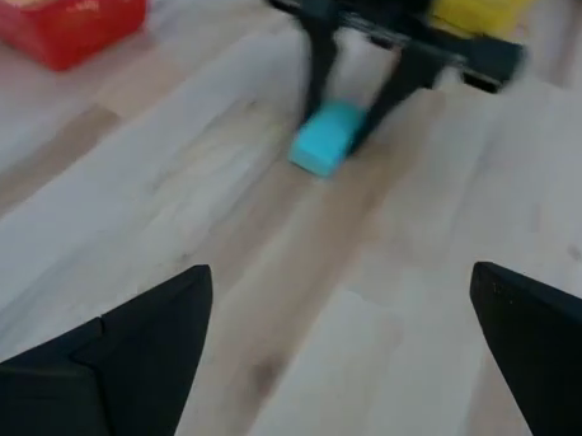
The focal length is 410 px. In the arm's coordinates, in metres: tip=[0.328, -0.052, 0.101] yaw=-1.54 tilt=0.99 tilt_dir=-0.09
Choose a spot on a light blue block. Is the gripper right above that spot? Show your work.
Light blue block: at (318, 154)
Where the gripper would land: (283, 387)
Error right in the picture ≈ 0.015 m
Error up in the picture ≈ 0.141 m
Picture right, in the arm's axes = (cos(yaw), sin(yaw)) = (cos(-1.54), sin(-1.54)) = (0.031, -1.000)
Picture up, in the arm's axes = (-sin(yaw), cos(yaw)) = (1.000, 0.031)
Move = error right · picture right + error up · picture up = 0.015 · (0.031, -1.000) + 0.141 · (1.000, 0.031) = (0.141, -0.011) m
Target = tip + move = (0.328, -0.052) + (0.141, -0.011) = (0.469, -0.063) m
Distance to move = √(0.141² + (-0.011)²) = 0.141 m
Lined up (within 0.02 m)? 0.141 ≥ 0.02, so no
